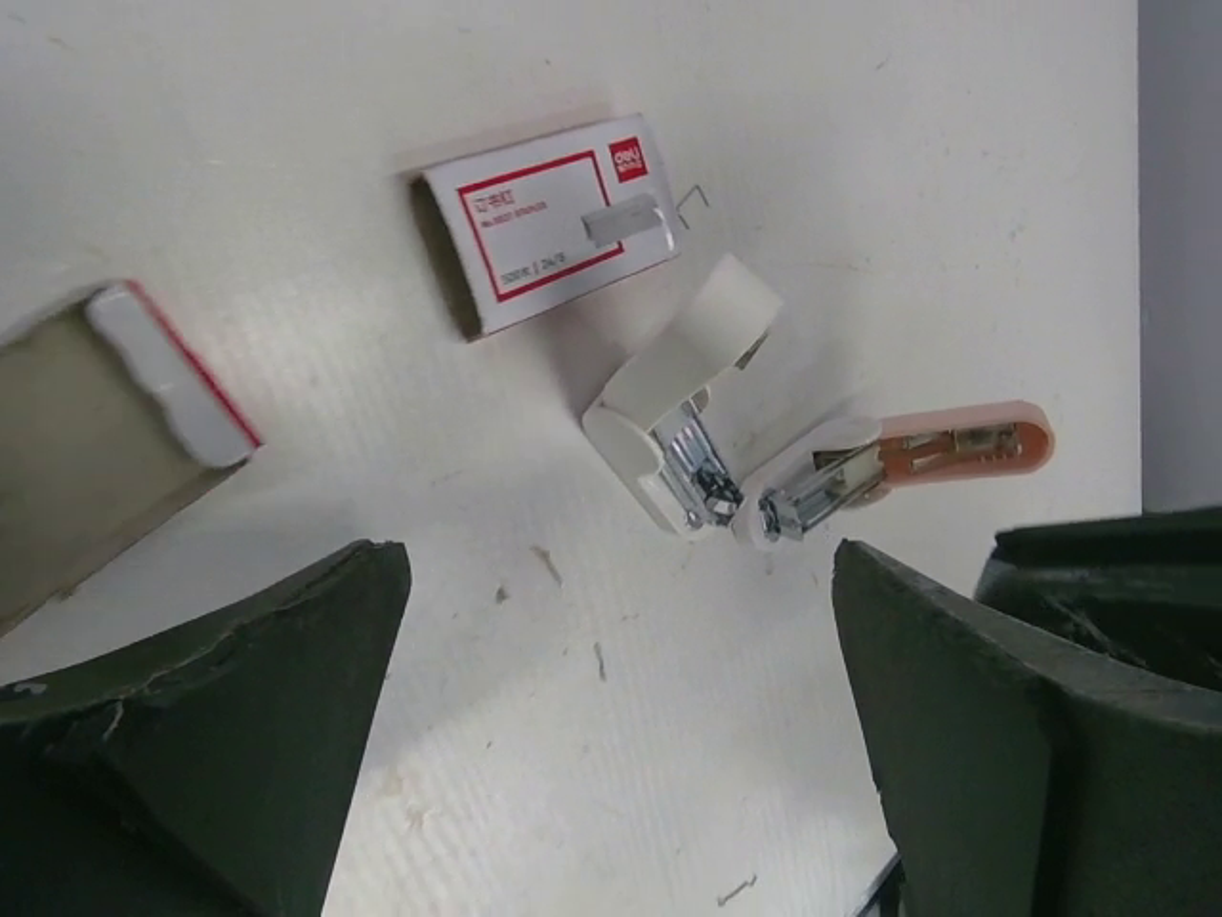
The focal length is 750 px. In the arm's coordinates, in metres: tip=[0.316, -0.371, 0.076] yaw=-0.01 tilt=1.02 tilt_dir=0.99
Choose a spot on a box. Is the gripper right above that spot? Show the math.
Box: pixel (558, 214)
Spot straight below the gripper: (469, 523)
Offset right in the picture ≈ 0.016 m
Offset up in the picture ≈ 0.076 m
Picture right, in the arm's axes = (cos(yaw), sin(yaw)) = (cos(-0.01), sin(-0.01)) = (1.000, -0.010)
Picture up, in the arm's axes = (-sin(yaw), cos(yaw)) = (0.010, 1.000)
Move = offset right × picture right + offset up × picture up = 0.016 × (1.000, -0.010) + 0.076 × (0.010, 1.000) = (0.017, 0.076) m
Goal = tip + move = (0.316, -0.371) + (0.017, 0.076) = (0.333, -0.295) m
Length of the move = √(0.017² + 0.076²) = 0.078 m
Lined up (within 0.02 m)? 0.078 ≥ 0.02, so no
